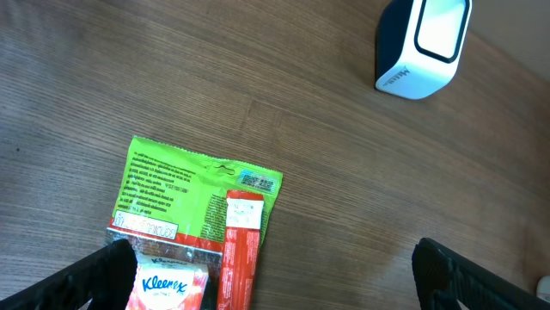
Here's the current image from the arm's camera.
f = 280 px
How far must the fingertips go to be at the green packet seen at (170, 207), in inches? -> I'd put it at 6.2 inches.
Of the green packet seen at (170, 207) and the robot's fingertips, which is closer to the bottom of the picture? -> The robot's fingertips are nearer the bottom of the picture than the green packet seen at (170, 207).
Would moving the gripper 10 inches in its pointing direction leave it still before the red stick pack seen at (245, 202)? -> no
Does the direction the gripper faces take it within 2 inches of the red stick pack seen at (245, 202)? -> no
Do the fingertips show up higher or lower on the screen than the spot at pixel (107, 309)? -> In the photo, the fingertips appear higher than the spot at pixel (107, 309).
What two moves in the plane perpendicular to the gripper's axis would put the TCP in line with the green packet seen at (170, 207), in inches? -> The in-plane displacement from the gripper axis to the green packet seen at (170, 207) amounts to 3.4 inches to the left and 2.6 inches down.
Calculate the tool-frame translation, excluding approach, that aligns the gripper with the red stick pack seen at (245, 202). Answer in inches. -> Shift 1.0 inches to the left and 2.9 inches down.
